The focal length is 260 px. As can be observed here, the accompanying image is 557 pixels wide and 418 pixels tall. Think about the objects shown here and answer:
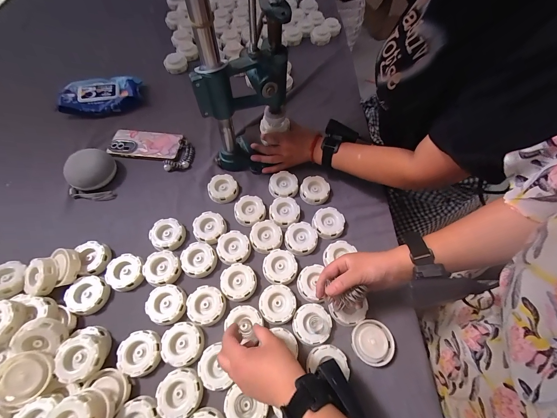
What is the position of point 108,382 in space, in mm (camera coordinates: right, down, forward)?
(-254, 260, 387)

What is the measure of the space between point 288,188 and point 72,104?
580 mm

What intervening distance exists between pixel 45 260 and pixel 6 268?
78 mm

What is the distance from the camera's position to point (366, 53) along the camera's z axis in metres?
1.851

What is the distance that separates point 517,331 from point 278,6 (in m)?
0.459

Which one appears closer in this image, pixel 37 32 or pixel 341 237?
pixel 341 237

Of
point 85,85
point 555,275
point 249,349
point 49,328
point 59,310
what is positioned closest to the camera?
point 555,275

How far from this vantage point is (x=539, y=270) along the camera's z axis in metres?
0.213

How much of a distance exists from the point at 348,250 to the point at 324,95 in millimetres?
460

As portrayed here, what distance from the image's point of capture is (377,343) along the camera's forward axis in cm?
41.3

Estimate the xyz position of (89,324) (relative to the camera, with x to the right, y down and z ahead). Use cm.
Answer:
(-32.6, 19.9, 44.6)

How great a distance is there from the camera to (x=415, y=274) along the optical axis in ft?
1.082

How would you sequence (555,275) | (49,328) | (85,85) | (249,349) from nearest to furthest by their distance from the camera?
(555,275)
(249,349)
(49,328)
(85,85)

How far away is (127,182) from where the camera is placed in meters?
0.585

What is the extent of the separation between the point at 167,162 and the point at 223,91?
0.242 meters

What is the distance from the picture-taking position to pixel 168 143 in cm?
61.3

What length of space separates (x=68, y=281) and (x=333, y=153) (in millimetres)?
543

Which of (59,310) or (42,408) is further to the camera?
(59,310)

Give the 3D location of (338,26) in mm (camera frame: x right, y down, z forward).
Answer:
(195, -590, 831)

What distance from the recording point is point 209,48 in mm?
468

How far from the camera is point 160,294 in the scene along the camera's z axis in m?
0.444

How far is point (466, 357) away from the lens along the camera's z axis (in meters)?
0.371
